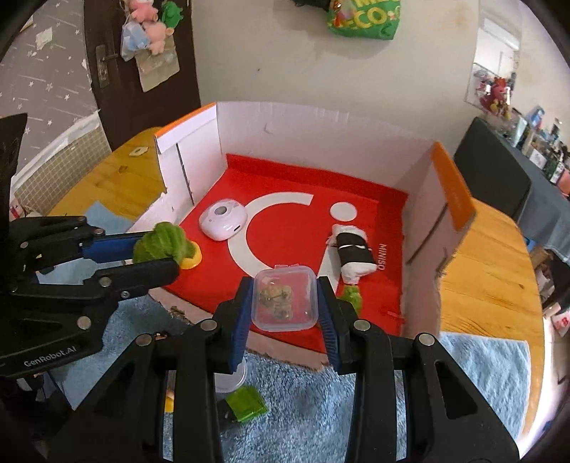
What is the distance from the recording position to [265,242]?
22.2 centimetres

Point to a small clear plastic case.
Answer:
(284, 301)

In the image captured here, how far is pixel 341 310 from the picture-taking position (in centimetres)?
8.7

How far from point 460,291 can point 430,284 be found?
96mm

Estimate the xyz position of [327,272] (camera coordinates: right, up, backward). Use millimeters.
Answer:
(39, -38, -196)

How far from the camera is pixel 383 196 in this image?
0.246 metres

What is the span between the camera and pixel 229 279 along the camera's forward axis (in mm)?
194

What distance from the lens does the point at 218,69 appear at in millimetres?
1096

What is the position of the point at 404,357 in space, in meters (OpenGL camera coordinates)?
(0.044, -0.046, -0.061)

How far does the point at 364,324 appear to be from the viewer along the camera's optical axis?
74 mm

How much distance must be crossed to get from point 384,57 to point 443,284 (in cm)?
113.2

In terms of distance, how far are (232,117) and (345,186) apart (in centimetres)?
16.5

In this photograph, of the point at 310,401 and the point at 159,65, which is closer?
the point at 310,401

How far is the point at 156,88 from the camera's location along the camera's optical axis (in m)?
0.932

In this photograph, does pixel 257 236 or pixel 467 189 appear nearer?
pixel 467 189

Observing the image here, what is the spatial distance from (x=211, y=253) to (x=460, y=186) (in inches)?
9.02

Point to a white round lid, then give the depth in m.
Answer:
[232,379], 0.135 m

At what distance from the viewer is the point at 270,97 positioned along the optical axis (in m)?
1.170

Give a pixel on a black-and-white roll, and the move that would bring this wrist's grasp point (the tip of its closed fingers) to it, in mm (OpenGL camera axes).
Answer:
(352, 256), offset (58, 14, -55)

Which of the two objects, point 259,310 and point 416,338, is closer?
point 416,338
